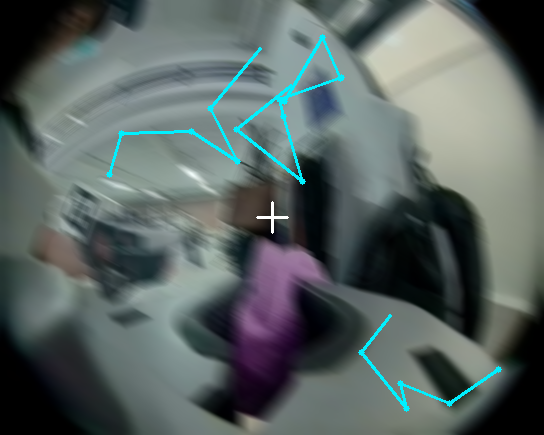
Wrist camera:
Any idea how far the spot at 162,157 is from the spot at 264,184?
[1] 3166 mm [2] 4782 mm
1
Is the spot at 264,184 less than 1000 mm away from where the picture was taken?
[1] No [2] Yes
2
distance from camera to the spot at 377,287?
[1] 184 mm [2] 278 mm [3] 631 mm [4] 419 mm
2
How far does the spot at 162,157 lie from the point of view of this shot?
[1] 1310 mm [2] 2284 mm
2
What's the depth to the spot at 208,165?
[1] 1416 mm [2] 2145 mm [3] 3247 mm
3
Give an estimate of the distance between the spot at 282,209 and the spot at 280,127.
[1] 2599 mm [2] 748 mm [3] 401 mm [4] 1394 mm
4
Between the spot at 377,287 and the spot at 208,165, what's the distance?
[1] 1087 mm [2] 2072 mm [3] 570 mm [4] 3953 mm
4
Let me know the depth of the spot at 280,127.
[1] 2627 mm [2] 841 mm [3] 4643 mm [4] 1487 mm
4
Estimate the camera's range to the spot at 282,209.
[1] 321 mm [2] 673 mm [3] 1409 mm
2
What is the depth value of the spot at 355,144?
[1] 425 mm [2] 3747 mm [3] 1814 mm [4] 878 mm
1
